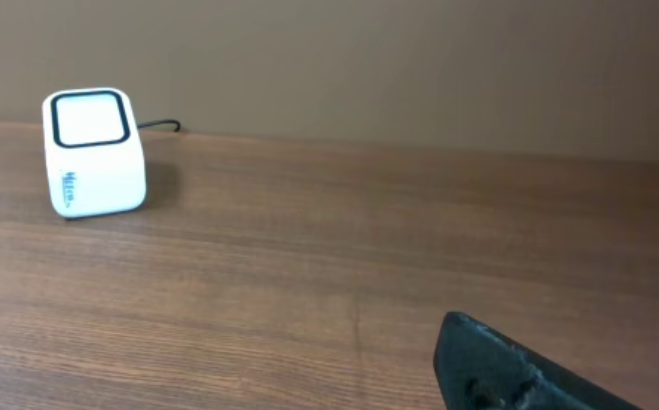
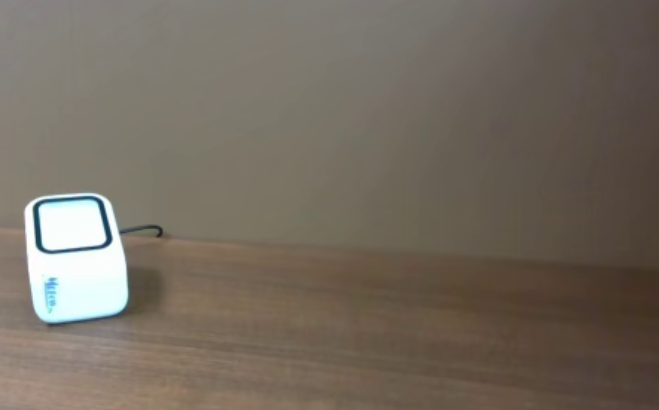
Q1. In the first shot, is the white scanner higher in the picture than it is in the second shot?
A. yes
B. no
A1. A.

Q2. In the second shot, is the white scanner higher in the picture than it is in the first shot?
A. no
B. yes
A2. A.

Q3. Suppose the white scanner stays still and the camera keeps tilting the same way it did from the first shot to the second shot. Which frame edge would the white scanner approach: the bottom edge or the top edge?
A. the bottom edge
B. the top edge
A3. A.

